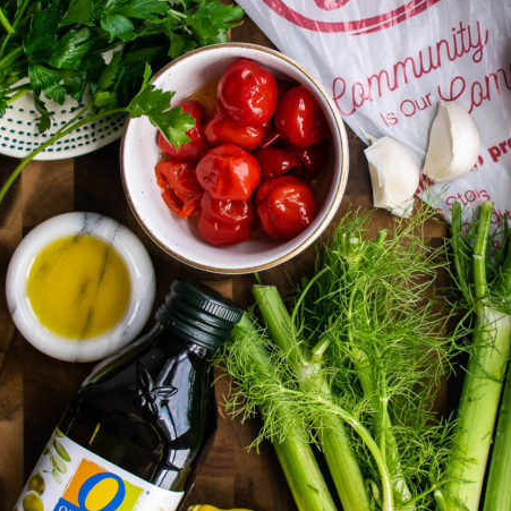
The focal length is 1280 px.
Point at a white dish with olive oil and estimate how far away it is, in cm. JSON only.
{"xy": [79, 287], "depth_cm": 60.4}
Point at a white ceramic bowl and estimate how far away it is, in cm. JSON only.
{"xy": [185, 229], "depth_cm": 59.4}
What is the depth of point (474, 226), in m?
0.61
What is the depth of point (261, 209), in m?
0.58
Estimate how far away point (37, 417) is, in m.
0.62
